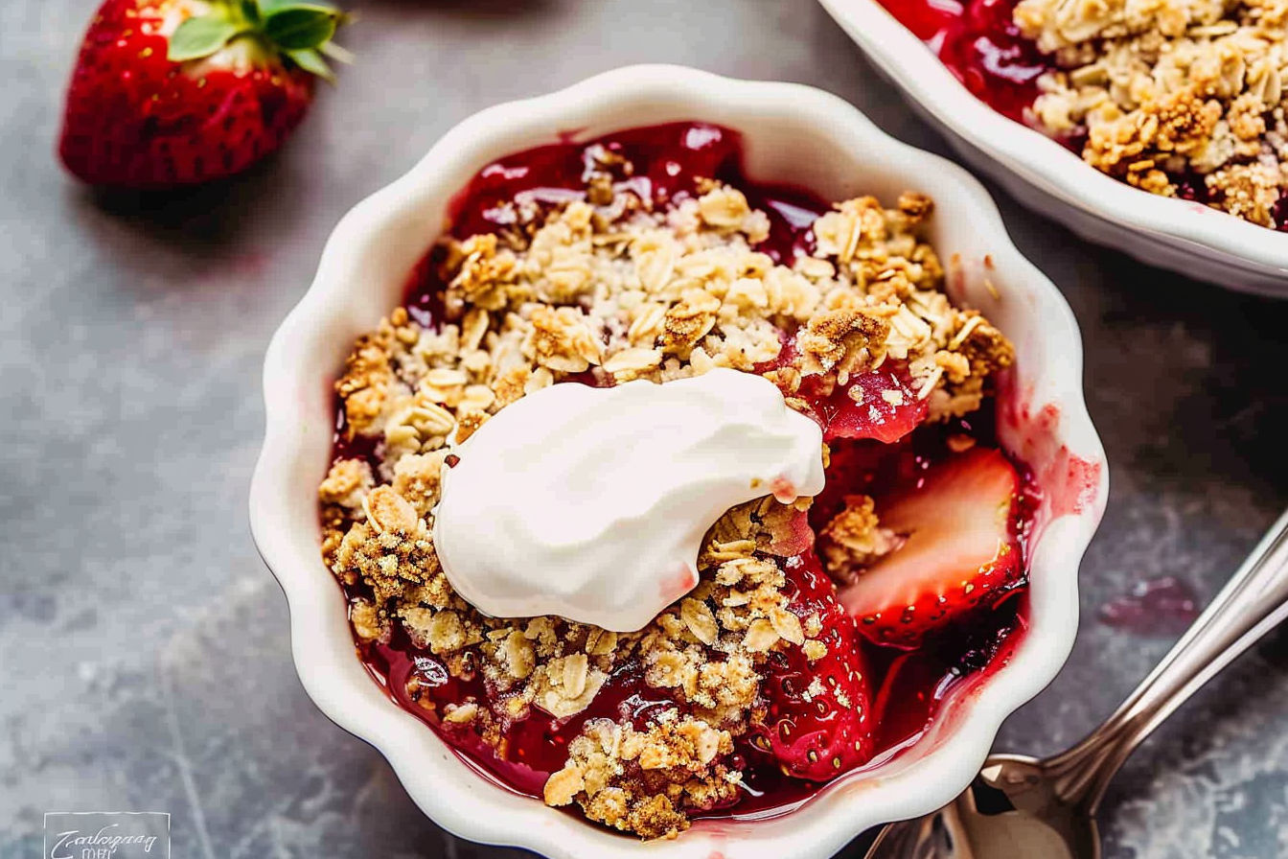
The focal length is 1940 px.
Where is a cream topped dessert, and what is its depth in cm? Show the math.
Pixel: (654, 452)
Edges: (355, 344), (1019, 633)
Size in pixels = √((1019 - 355)² + (633 - 344)²) = 724 px
True size ≈ 9.6 cm
Distance from the camera = focal length · true size / size in pixels = 1940 · 9.6 / 724 = 25.7 cm
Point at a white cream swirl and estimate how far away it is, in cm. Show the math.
Pixel: (612, 494)
Edges: (438, 555), (809, 420)
Size in pixels = √((809 - 438)² + (555 - 420)²) = 395 px
True size ≈ 5.0 cm
Distance from the camera = focal length · true size / size in pixels = 1940 · 5.0 / 395 = 24.6 cm
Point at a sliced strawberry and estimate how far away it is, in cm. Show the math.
Pixel: (816, 686)
Edges: (811, 552), (816, 779)
Size in pixels = √((816 - 811)² + (779 - 552)²) = 227 px
True size ≈ 3.0 cm
Distance from the camera = focal length · true size / size in pixels = 1940 · 3.0 / 227 = 25.6 cm
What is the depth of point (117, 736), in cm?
30.4
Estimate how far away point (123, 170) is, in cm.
30.9
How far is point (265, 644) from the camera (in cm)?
30.6
